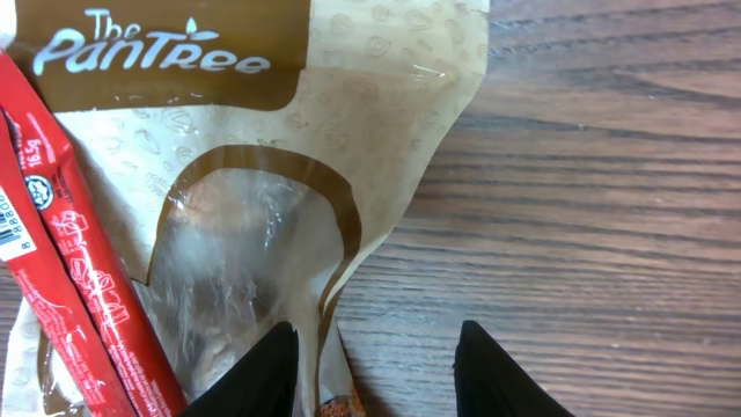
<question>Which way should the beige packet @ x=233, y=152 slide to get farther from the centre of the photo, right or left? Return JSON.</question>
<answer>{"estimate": "left"}</answer>
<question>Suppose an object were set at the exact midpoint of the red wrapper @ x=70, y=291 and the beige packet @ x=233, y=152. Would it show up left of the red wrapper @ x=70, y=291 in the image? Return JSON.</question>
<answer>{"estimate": "no"}</answer>
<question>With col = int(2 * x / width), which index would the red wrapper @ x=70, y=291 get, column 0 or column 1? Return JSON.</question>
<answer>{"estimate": "column 0"}</answer>
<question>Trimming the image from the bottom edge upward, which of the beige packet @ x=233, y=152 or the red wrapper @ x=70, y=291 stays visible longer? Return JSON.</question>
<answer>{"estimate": "the beige packet"}</answer>
